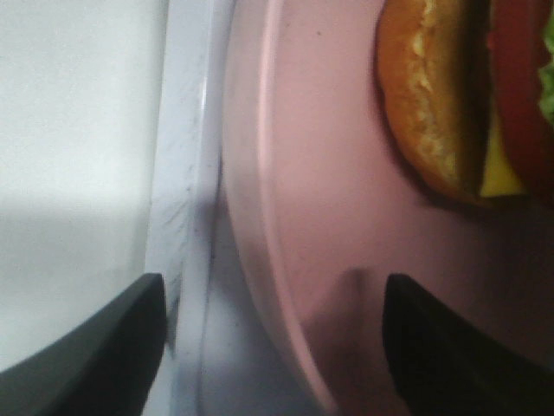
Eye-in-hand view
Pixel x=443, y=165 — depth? about 5.5 in
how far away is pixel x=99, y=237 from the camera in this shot about 5.6 in
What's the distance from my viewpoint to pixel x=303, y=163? about 5.2 in
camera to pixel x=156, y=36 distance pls about 5.8 in
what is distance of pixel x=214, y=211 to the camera about 4.8 in
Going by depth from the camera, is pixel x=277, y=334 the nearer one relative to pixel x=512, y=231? yes
